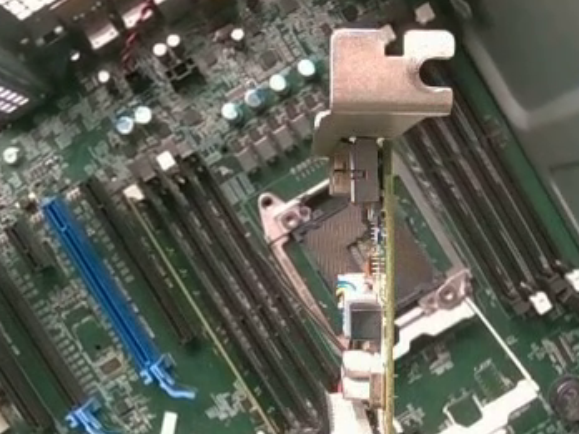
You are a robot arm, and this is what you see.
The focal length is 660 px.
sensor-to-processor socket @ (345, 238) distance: 315mm.
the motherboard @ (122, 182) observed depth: 319mm.
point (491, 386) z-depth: 316mm.
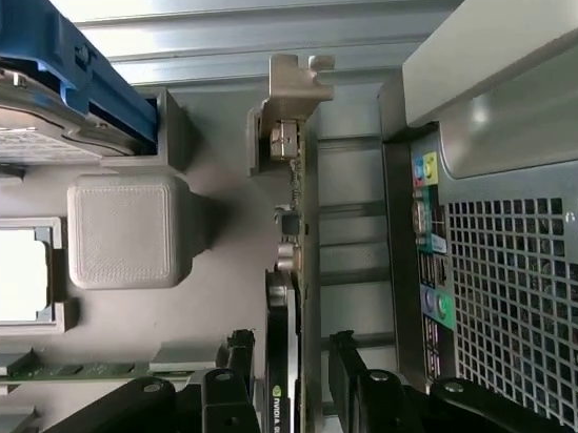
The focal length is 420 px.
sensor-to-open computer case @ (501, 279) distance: 157mm.
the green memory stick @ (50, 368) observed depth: 226mm.
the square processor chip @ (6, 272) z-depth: 217mm.
